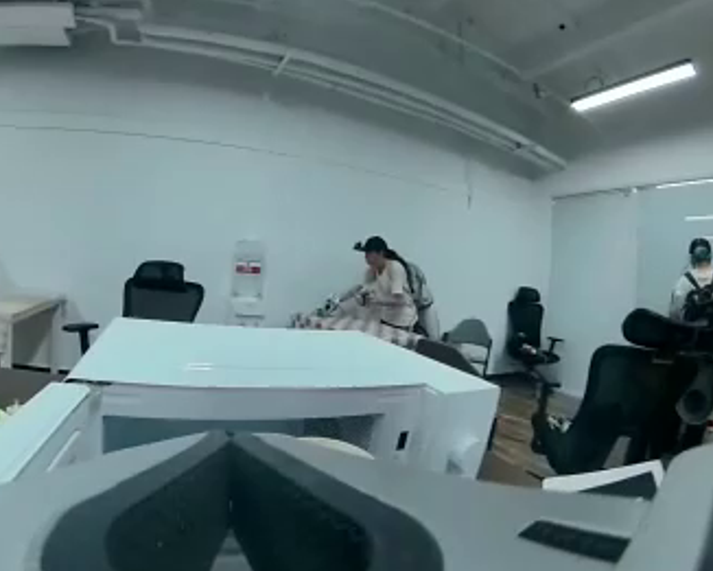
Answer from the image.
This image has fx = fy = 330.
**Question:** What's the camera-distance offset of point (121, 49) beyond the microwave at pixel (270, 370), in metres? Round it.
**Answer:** Approximately 1.6 m

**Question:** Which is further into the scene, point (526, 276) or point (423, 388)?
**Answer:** Point (526, 276)

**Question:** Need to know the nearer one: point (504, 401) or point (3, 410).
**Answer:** Point (3, 410)

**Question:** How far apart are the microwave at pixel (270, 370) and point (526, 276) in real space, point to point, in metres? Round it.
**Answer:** Approximately 4.8 m

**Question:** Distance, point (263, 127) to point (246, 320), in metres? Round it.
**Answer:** Approximately 1.7 m

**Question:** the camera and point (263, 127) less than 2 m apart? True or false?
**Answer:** False

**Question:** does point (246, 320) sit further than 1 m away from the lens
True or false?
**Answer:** True

